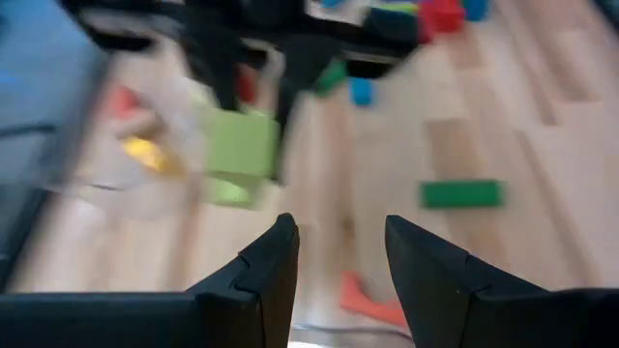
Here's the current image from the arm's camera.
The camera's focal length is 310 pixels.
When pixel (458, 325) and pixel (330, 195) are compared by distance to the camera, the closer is pixel (458, 325).
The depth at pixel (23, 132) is 1851 mm.
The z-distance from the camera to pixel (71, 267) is 364 mm.
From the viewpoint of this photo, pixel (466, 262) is 70 mm away.
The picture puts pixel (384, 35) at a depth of 168 mm.
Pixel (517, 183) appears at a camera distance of 306 mm.
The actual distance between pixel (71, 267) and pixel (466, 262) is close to 442 mm.
